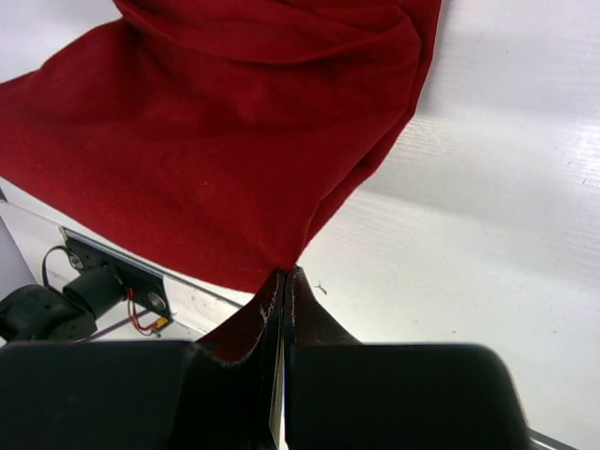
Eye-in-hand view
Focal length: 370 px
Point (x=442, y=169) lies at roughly 23.2cm from the camera.
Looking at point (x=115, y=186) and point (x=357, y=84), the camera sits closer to point (x=115, y=186).
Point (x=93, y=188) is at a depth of 18.2cm.
